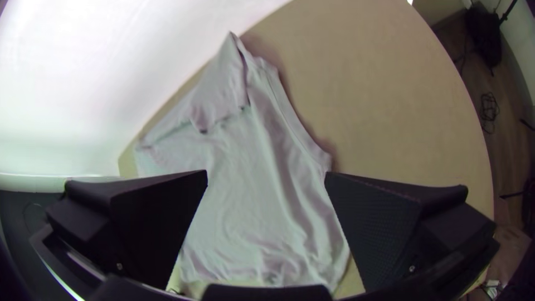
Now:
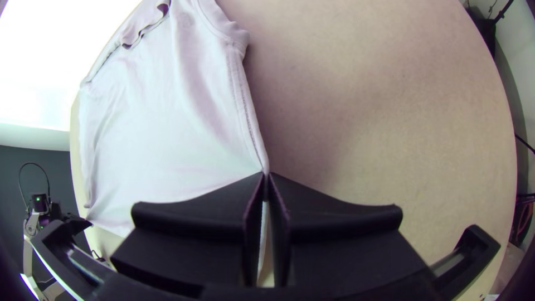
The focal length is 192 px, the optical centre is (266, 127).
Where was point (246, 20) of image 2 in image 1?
[332, 138]
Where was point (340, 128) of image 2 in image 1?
hidden
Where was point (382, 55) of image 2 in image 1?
[414, 164]
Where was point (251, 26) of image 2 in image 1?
[337, 144]
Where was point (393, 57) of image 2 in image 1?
[420, 164]
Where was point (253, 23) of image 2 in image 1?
[338, 142]
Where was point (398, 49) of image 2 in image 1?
[424, 158]
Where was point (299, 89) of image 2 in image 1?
hidden
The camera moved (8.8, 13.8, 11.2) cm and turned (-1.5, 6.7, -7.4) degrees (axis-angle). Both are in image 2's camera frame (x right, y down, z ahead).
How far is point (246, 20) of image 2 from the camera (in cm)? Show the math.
In image 1: (332, 138)
Lens distortion: too large to triangulate
Depth by eye ≈ 18.6 cm
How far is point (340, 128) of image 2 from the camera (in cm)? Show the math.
In image 1: hidden, so can't triangulate
Depth by eye ≈ 14.4 cm
